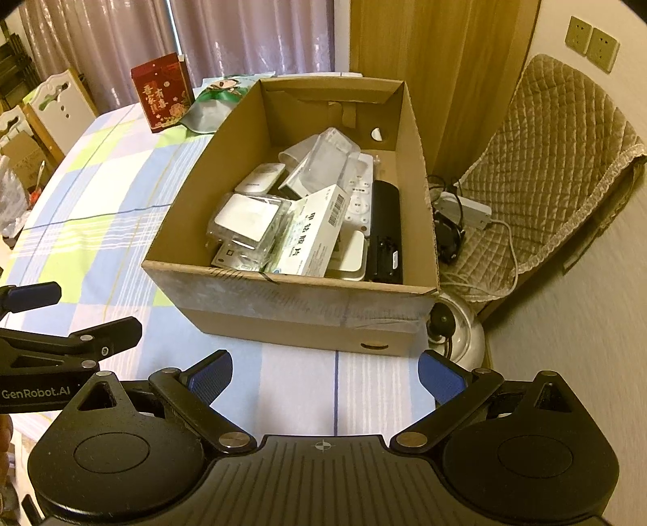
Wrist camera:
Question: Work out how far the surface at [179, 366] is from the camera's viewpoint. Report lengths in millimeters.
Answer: Around 273 millimeters

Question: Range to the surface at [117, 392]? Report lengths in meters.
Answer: Around 0.065 meters

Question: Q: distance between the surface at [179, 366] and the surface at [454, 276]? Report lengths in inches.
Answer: Around 24.4 inches

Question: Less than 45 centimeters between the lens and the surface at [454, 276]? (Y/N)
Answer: N

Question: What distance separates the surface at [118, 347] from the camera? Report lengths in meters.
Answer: Around 0.130 meters

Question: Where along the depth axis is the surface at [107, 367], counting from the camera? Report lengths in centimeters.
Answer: Around 27.0 centimeters

